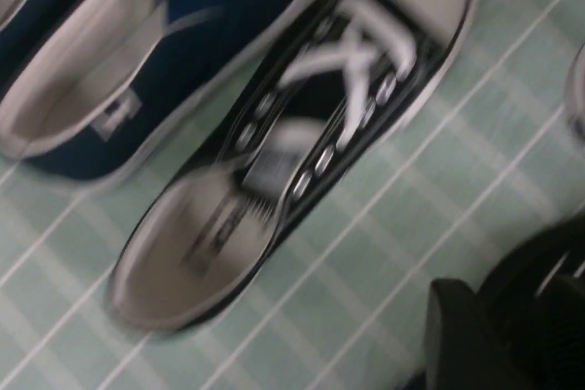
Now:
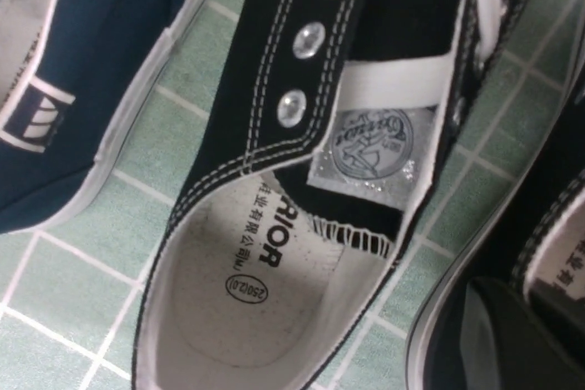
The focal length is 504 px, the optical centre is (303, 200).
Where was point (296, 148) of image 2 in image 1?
[238, 159]
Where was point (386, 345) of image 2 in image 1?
[279, 329]
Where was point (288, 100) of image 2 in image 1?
[241, 137]
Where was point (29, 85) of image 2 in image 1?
[116, 101]
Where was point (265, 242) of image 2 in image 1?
[218, 235]
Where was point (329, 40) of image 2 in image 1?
[268, 113]
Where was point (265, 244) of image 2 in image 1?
[218, 236]
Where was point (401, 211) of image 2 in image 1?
[281, 202]
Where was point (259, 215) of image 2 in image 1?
[219, 216]
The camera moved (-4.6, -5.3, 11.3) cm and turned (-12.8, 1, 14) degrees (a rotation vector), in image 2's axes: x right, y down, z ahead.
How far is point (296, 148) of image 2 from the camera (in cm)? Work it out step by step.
In image 1: (238, 159)
Lens distortion: small
Corrected for the turn = (238, 159) rotated by (12.8, -1, -14) degrees = (204, 62)
Shift in x = 204 − 296 = -92 px
Pixels from centre = 204 − 303 = -99 px
Depth = (focal length × move right − pixels from centre × move ahead) ÷ shift = (504 × (-4.6) − (-99) × 11.3) ÷ (-92) = (-2318.4 − (-1118.7)) ÷ (-92) = -1199.7 ÷ (-92) = 13.0 cm
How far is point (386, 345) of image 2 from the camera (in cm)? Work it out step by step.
In image 1: (279, 329)
Lens distortion: small
Corrected for the turn = (279, 329) rotated by (12.8, -1, -14) degrees = (289, 218)
Shift in y = 218 − 345 = -127 px
Pixels from centre = 218 − 200 = 18 px
Depth = (focal length × move down − pixels from centre × move ahead) ÷ shift = (504 × (-5.3) − 18 × 11.3) ÷ (-127) = (-2671.2 − 203.4) ÷ (-127) = -2874.6 ÷ (-127) = 22.6 cm
